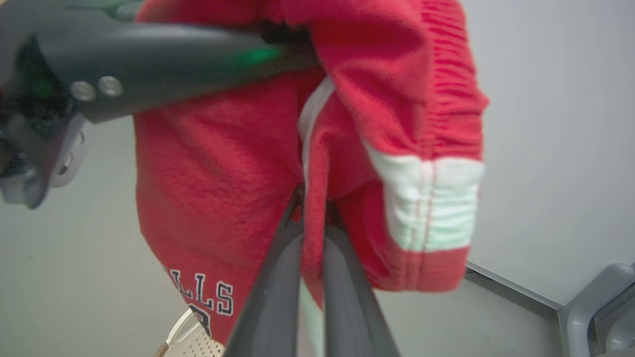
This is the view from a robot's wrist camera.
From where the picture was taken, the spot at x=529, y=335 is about 56.2 centimetres away.
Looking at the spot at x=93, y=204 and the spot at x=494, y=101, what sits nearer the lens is the spot at x=494, y=101.
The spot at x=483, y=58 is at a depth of 44.6 centimetres.
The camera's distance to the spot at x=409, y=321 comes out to 57.3 centimetres.
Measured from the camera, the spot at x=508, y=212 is 53.1 centimetres away.
